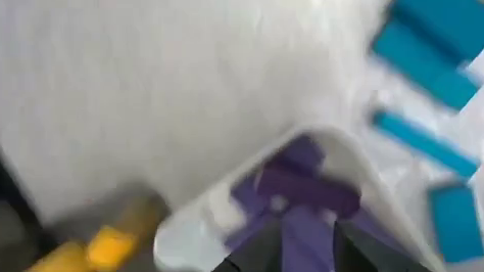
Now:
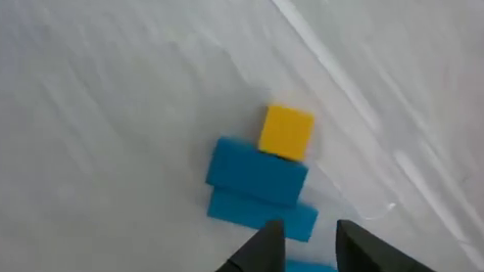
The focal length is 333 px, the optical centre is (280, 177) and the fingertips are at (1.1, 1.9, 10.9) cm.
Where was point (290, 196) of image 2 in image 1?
[477, 45]
